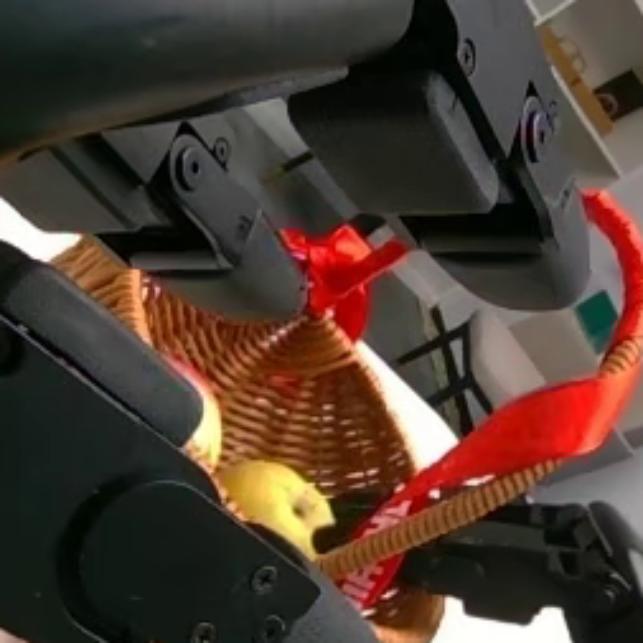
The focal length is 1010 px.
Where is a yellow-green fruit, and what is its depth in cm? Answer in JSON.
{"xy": [270, 494], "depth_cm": 35.4}
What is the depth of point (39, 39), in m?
0.065
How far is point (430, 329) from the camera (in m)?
4.163
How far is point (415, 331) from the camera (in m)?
3.883
